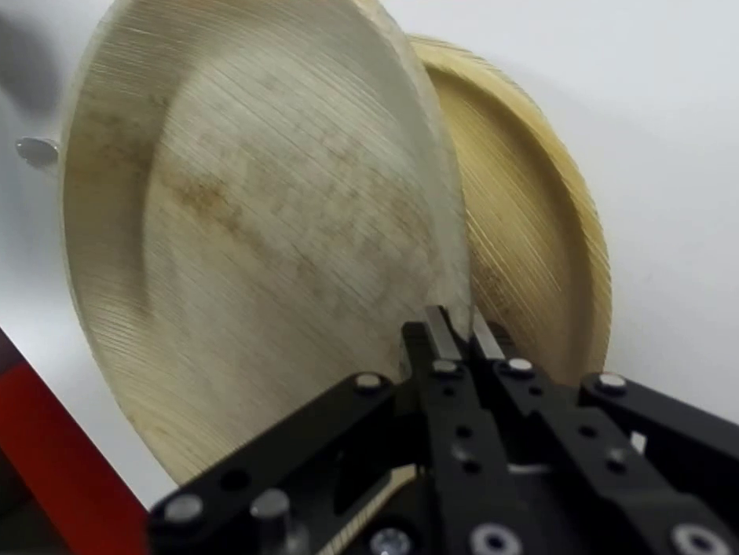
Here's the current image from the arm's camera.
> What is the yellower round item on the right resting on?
A white surface
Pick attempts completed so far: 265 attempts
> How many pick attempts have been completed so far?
265 attempts have been completed so far.
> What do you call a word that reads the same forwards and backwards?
A palindrome
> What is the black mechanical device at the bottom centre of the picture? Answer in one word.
Gripper
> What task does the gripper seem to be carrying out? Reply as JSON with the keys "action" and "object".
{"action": "gripping by the rim", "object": "plate"}
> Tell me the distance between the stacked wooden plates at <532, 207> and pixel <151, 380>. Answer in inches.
8.0in.
